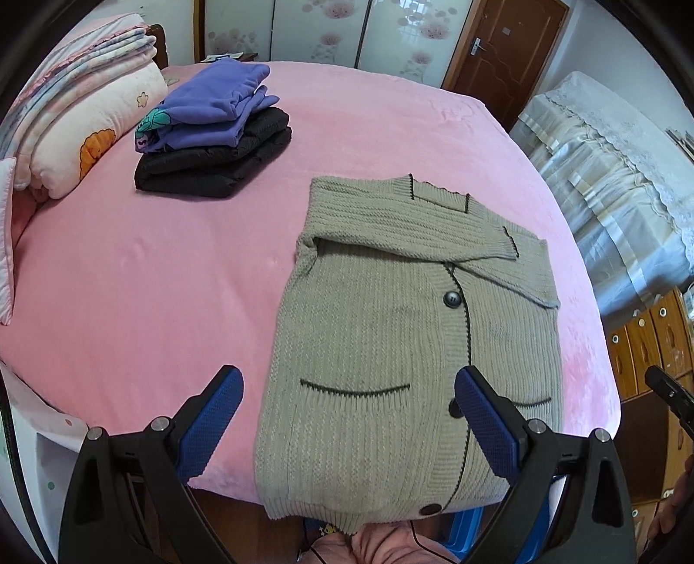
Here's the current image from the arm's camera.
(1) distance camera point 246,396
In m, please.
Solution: ~0.282 meters
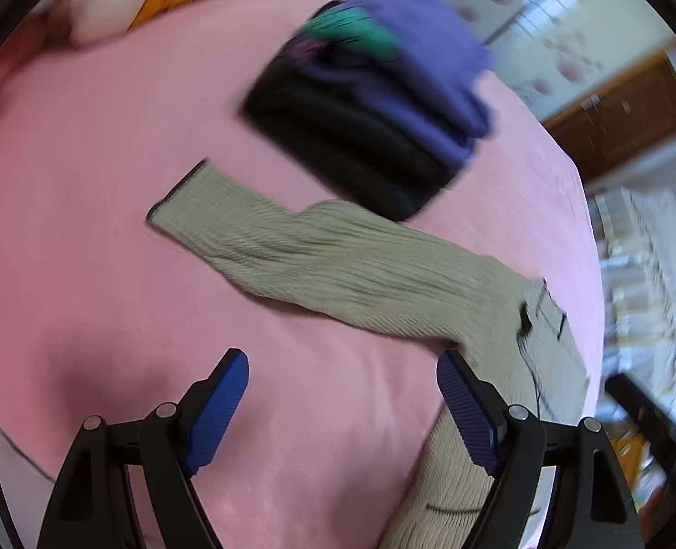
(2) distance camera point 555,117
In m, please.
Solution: ~1.386 meters
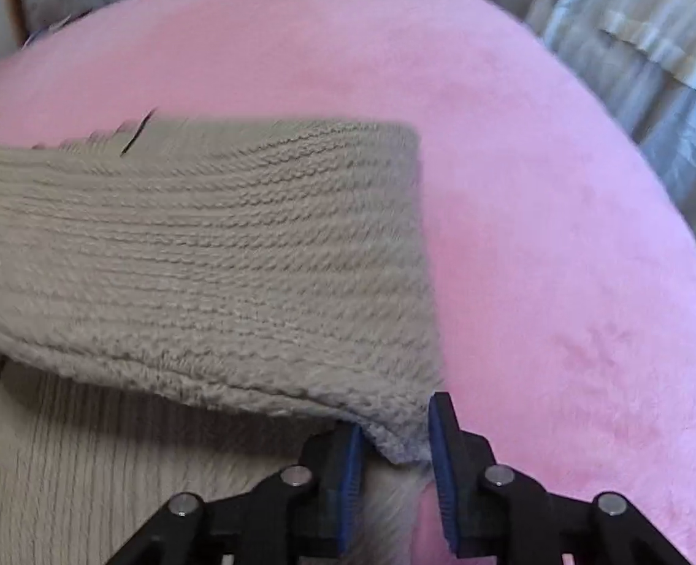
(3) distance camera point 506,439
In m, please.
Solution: ~0.128 meters
